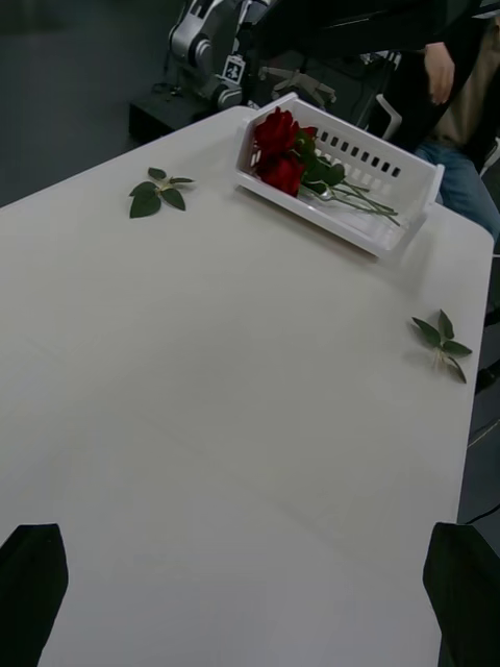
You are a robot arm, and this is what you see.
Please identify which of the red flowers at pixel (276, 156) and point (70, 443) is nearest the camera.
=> point (70, 443)
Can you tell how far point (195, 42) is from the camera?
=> 1873 millimetres
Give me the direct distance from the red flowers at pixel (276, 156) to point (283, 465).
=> 562 millimetres
